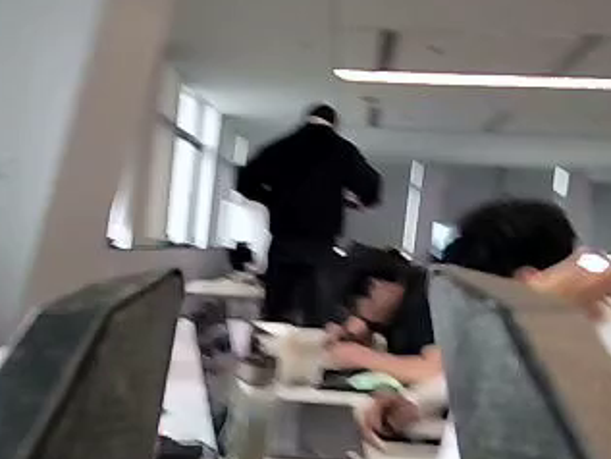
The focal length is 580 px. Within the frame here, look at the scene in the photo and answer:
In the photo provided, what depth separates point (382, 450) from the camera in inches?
39.69

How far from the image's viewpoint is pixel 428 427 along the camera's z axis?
1.146 m

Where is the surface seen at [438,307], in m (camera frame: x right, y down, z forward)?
(0.021, 0.013, 0.095)

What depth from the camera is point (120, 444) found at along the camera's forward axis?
0.074 metres

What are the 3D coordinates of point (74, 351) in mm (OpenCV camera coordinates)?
(-27, 14, 66)

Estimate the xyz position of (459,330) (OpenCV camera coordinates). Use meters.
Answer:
(0.022, 0.015, 0.084)

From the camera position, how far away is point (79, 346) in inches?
2.65

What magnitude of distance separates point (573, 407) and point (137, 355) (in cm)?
5.4

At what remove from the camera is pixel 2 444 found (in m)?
0.056

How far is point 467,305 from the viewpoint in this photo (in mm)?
82

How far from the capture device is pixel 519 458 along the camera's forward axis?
0.067m

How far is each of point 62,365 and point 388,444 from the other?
106.9 cm

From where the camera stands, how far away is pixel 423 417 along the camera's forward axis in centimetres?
113.5

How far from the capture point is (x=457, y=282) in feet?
0.284
